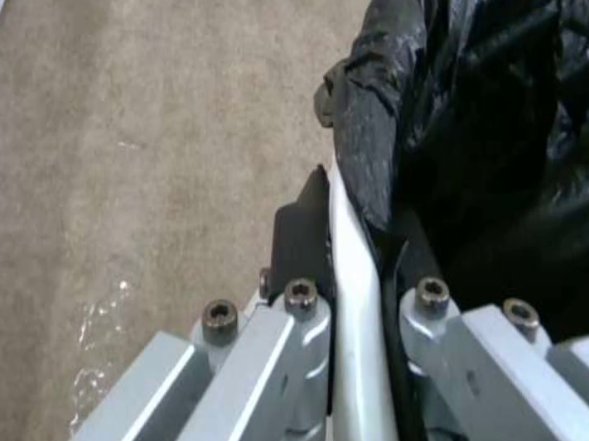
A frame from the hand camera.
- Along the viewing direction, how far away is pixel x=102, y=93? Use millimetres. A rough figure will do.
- 579 millimeters
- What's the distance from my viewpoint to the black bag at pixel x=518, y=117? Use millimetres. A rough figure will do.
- 180 millimeters
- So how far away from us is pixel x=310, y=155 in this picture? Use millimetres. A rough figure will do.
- 614 millimeters
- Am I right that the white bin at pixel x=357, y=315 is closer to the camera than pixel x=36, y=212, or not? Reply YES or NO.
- YES
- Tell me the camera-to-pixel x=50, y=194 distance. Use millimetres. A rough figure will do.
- 494 millimeters
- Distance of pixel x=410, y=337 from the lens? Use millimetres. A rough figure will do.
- 92 millimeters
